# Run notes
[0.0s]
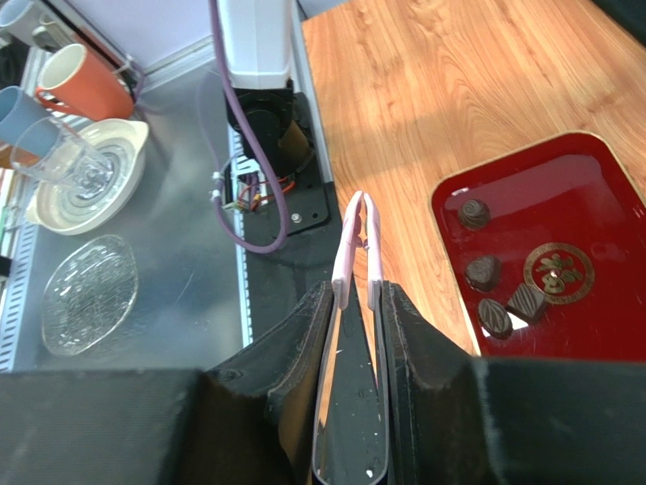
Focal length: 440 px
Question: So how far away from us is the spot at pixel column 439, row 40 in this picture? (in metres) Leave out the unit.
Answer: 0.517

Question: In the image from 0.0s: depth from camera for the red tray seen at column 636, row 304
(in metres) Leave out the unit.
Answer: 0.323

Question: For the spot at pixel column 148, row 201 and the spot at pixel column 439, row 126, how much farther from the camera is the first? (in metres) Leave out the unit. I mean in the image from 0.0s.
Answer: 0.137

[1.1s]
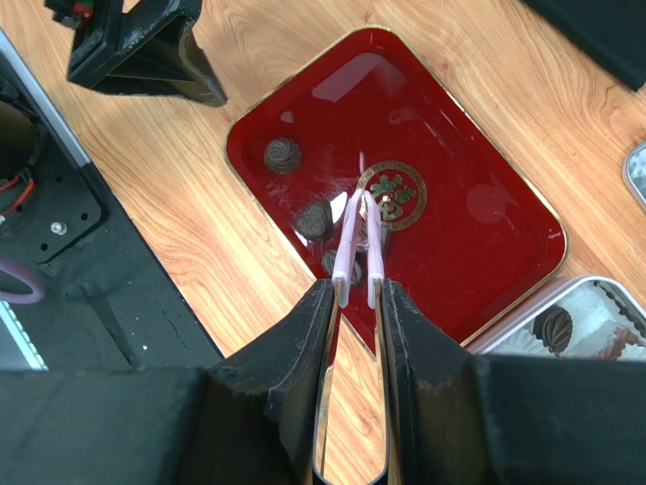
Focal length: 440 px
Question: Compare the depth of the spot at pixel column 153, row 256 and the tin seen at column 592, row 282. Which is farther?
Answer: spot at pixel column 153, row 256

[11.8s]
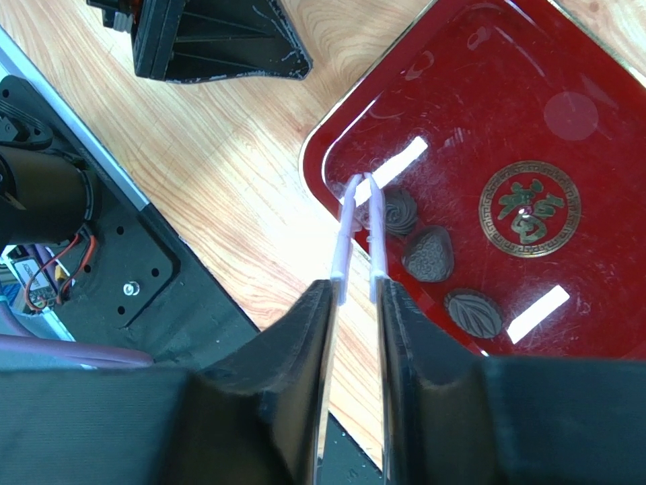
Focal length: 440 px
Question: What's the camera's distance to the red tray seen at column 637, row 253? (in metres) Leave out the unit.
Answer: 0.225

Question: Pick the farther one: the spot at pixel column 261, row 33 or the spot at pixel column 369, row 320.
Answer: spot at pixel column 369, row 320

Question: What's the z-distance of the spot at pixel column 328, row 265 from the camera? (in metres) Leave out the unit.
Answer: 0.281

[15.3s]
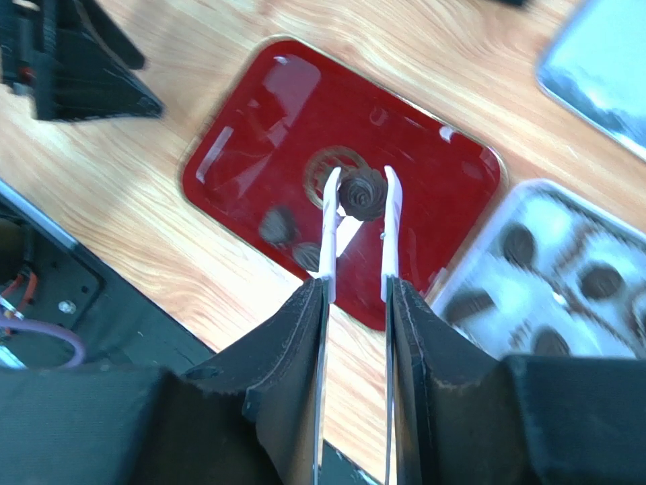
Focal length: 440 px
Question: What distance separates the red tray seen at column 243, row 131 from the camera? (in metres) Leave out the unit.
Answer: 0.388

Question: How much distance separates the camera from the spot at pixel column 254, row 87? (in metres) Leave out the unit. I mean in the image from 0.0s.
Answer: 0.380

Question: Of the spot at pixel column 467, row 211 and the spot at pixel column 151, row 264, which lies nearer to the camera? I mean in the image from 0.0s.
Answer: spot at pixel column 467, row 211

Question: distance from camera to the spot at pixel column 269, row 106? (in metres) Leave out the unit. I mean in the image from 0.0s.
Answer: 0.403

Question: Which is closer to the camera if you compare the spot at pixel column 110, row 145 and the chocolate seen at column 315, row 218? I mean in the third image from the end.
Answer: chocolate seen at column 315, row 218

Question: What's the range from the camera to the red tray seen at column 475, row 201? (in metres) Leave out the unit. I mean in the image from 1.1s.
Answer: 0.326

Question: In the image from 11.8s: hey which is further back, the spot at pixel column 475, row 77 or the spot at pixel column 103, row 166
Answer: spot at pixel column 103, row 166

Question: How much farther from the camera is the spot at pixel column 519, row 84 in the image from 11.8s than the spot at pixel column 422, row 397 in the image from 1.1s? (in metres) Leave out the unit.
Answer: 0.178

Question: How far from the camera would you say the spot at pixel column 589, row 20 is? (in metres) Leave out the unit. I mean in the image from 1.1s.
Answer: 0.321

